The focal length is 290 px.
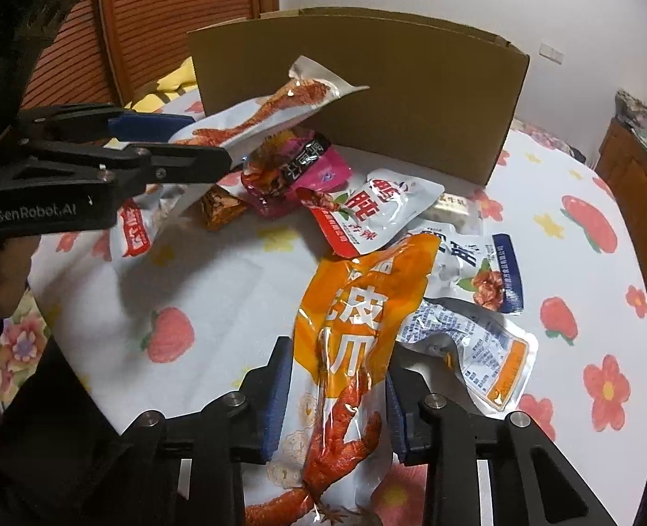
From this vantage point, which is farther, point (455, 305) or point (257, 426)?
point (455, 305)

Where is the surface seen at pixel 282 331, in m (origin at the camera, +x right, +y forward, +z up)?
(-0.020, 0.138, -0.033)

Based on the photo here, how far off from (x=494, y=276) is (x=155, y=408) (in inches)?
7.32

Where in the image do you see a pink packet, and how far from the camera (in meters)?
(294,171), 0.197 meters

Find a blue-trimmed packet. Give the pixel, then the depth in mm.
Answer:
[486,269], 137 mm

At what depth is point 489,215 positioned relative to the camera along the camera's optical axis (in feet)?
0.613

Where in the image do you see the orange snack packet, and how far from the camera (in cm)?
(355, 335), 11.1 cm

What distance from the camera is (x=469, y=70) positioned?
14.2 cm

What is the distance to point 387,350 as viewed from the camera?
101 mm

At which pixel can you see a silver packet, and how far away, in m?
(477, 358), 0.115 m

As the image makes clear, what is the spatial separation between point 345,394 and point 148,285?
0.135 m

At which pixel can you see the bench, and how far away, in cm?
[209, 288], 15.4 cm

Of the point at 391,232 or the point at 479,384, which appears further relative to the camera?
the point at 391,232

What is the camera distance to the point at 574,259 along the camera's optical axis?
16.0 centimetres

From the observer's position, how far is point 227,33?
0.182 m

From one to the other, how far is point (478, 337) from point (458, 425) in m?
0.070

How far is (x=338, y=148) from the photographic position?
0.780 feet

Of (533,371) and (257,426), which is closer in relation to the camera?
(257,426)

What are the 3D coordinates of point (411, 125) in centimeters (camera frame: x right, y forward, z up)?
(6.7, 19.7, 10.6)

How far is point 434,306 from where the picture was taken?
13.0 cm

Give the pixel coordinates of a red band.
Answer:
(374, 213)

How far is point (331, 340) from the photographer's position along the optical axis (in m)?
0.112

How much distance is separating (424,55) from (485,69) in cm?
4.2
